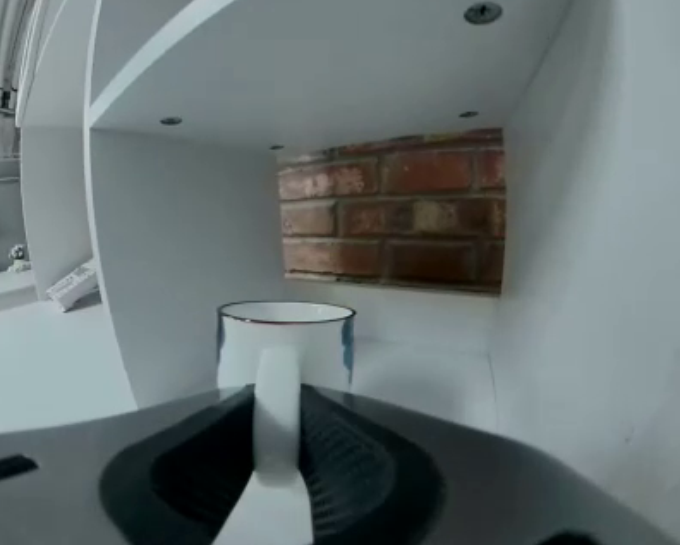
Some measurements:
In this photo, of the upright white cup at pixel [289, 334] and the surface at [289, 159], the more distant one is the surface at [289, 159].
By my estimate, the surface at [516, 210] is 20cm from the camera.
Out of the surface at [340, 141] and the surface at [423, 48], the one further from the camera is the surface at [340, 141].
Comparing the surface at [435, 396] and the surface at [316, 427], the smaller distance from the camera belongs to the surface at [316, 427].
The camera sees the surface at [294, 459] at a depth of 10cm.
The segment joining the surface at [316, 427] and the upright white cup at pixel [289, 334] has a length of 4cm.
Going straight from the surface at [340, 141] to the surface at [289, 159] covers 17cm.
